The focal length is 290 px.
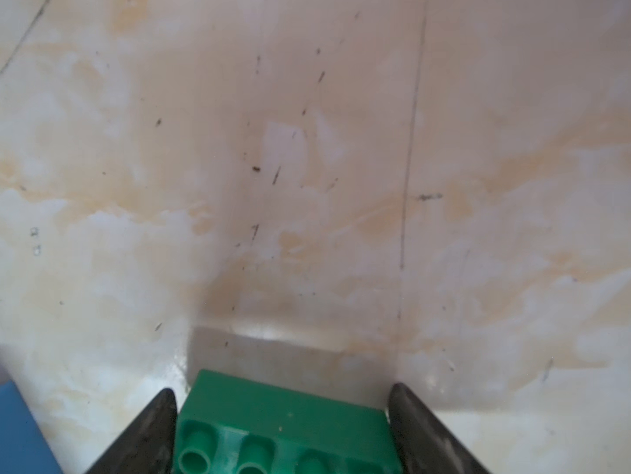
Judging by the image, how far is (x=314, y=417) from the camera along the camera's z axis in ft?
0.302

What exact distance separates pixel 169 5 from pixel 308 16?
37mm

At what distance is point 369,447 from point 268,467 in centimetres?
2.9

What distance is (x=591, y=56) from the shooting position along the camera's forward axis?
0.081m

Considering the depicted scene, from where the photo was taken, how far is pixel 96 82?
77mm

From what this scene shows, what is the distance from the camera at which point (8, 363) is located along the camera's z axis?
97mm

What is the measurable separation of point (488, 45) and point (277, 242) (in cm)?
7.2

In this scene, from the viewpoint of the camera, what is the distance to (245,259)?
90mm

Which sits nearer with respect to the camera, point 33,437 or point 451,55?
point 451,55

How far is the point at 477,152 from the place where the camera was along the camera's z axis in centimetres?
8.5

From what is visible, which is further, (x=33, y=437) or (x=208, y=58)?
(x=33, y=437)

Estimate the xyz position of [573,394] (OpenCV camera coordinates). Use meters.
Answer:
(0.079, 0.046, 0.102)

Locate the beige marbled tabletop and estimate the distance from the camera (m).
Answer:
(281, 163), 0.084 m

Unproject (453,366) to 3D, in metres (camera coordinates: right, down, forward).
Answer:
(0.043, 0.038, 0.099)

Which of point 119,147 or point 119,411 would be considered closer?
point 119,147

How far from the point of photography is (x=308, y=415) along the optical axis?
0.303ft

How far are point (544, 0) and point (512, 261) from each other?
0.061m

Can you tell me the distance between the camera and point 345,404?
0.100 m
